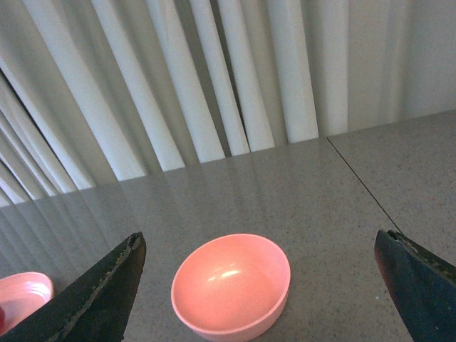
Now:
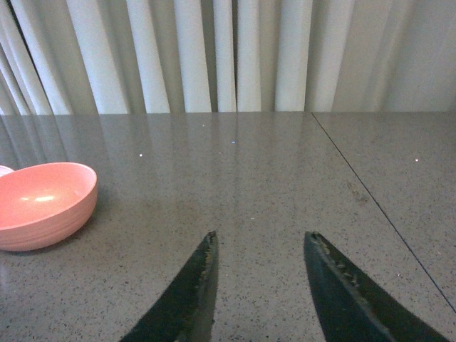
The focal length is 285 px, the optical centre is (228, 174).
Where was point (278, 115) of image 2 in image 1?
[293, 147]
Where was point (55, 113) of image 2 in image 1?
[80, 189]
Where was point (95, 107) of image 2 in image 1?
[114, 175]
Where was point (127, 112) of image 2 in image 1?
[144, 174]
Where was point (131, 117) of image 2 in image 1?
[150, 179]
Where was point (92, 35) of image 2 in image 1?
[98, 113]
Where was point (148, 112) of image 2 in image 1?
[164, 170]
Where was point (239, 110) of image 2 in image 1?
[253, 150]
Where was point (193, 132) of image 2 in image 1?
[211, 189]
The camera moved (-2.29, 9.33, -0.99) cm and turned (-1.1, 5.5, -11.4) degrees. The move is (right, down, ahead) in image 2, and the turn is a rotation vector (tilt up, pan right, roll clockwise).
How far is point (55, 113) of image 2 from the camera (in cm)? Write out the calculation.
In image 1: (80, 189)
Lens distortion: small
Without the rotation = (80, 189) rotated by (1.1, -5.5, 11.4) degrees = (44, 150)
Disparity in y = 150 - 113 = 37 px
Pixels from centre = 150 - 174 = -24 px
Depth = (focal length * move down - pixels from centre * move ahead) / disparity = (285 * 9.33 - (-24) * (-0.99)) / 37 = (2659.05 - 23.76) / 37 = 2635.29 / 37 = 71.2 cm
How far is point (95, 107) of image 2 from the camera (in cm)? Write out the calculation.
In image 1: (114, 175)
Lens distortion: small
Without the rotation = (114, 175) rotated by (1.1, -5.5, 11.4) degrees = (84, 143)
Disparity in y = 143 - 107 = 36 px
Pixels from centre = 143 - 174 = -31 px
Depth = (focal length * move down - pixels from centre * move ahead) / disparity = (285 * 9.33 - (-31) * (-0.99)) / 36 = (2659.05 - 30.69) / 36 = 2628.36 / 36 = 73.0 cm
